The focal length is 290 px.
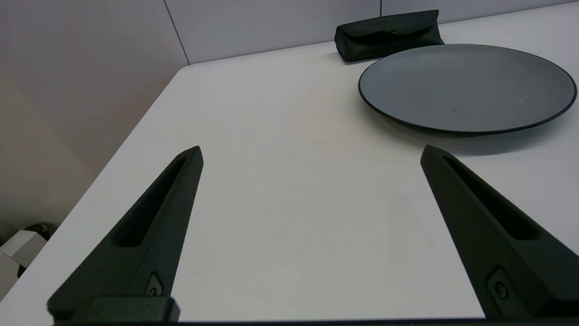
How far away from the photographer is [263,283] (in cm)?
21.6

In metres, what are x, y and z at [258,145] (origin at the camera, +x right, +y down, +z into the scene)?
(-0.043, -0.026, 0.352)

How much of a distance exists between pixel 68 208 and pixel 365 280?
1081mm

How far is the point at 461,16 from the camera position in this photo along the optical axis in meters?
0.551

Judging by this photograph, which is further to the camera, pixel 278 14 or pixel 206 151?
pixel 278 14

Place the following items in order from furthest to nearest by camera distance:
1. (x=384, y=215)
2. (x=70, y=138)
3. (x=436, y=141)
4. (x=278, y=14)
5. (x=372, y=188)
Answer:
(x=70, y=138) > (x=278, y=14) > (x=436, y=141) > (x=372, y=188) > (x=384, y=215)

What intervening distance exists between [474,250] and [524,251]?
1.8 cm

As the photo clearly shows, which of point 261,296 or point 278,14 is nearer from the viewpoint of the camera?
point 261,296

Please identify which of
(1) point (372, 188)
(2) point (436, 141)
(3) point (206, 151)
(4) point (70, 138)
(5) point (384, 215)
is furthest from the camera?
(4) point (70, 138)

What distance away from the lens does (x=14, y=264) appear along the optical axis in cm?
87.8

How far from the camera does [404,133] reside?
320mm

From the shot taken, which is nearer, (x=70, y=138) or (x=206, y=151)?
(x=206, y=151)

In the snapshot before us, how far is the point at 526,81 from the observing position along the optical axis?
337 mm

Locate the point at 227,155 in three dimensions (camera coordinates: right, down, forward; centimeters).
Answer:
(-7.8, -1.3, 34.6)

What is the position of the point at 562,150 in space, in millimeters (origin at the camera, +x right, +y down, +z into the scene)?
(243, -15, 262)

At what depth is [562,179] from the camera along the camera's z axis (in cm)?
23.8

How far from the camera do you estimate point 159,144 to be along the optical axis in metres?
0.394

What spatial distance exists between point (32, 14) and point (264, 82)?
0.475 m

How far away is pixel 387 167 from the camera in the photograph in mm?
285

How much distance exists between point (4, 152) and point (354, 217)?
1.000 meters

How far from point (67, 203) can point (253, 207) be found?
0.953 m

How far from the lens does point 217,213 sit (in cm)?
27.7

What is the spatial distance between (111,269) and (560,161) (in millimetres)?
335
